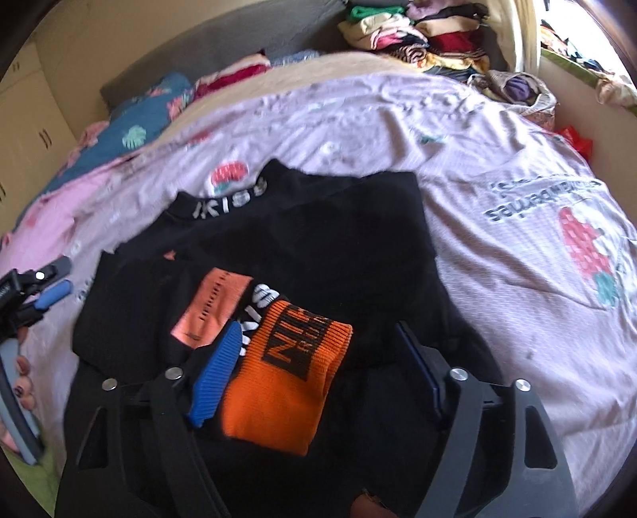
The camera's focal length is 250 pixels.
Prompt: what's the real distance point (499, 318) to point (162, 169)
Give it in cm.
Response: My estimate is 58 cm.

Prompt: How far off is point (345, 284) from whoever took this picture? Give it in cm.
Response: Approximately 17 cm.

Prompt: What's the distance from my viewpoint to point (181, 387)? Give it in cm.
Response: About 6 cm from the camera.

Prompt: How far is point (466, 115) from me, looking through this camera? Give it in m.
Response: Depth: 0.31 m.

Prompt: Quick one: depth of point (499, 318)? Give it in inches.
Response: That's 5 in.

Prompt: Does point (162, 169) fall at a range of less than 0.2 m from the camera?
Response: No.

